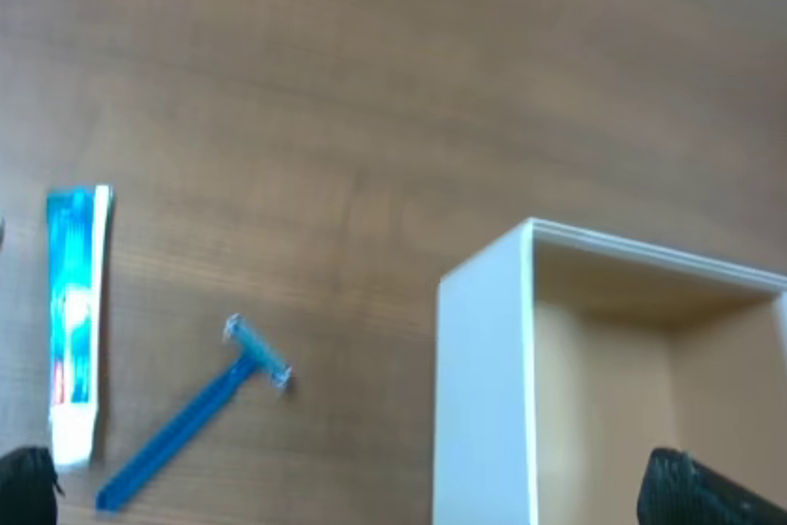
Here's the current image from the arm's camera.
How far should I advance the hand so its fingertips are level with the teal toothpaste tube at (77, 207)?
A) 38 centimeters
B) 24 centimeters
B

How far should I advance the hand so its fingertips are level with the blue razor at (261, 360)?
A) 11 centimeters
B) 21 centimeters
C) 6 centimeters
B

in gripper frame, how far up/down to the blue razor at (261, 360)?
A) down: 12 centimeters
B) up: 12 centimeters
A

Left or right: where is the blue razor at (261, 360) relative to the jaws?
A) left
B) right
A

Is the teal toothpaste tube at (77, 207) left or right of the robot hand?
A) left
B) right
A

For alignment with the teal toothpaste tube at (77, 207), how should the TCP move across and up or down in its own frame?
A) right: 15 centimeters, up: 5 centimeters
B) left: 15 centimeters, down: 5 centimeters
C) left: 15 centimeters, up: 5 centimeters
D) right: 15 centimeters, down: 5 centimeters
B

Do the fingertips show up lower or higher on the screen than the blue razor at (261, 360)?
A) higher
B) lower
B

